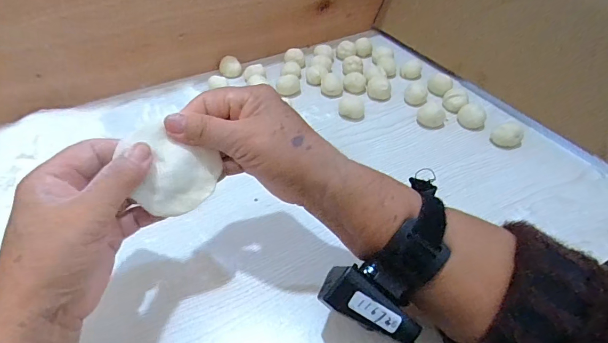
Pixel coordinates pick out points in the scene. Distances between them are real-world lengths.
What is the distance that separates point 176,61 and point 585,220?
51.5 cm

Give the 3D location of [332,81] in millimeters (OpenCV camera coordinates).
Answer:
(38, -119, 503)

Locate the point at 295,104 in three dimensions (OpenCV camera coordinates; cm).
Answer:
(-1.1, -9.0, 50.4)

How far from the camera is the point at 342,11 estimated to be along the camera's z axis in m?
0.586

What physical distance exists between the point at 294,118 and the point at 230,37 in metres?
0.317

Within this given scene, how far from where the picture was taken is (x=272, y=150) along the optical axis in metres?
0.255

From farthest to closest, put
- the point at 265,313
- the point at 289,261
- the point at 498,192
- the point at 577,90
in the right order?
the point at 577,90
the point at 498,192
the point at 289,261
the point at 265,313

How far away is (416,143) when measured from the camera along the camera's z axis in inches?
17.80

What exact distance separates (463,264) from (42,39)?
1.559 feet

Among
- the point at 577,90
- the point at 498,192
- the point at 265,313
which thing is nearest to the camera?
the point at 265,313

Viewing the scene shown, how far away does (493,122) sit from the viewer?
1.549 feet

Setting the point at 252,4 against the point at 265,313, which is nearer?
the point at 265,313

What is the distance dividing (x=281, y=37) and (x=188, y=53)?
0.449 ft

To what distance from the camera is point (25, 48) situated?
41.3cm

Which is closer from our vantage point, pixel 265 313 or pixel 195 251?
pixel 265 313

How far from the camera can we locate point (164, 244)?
35.2 cm

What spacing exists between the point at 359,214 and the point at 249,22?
0.382 meters

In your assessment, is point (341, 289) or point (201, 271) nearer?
point (341, 289)

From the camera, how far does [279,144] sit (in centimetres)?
25.5

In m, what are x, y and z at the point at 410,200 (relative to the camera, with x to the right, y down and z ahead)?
(0.074, 0.020, 0.264)

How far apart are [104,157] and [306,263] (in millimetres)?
187

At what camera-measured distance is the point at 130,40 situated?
468 millimetres

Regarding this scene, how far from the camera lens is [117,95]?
49.8 centimetres
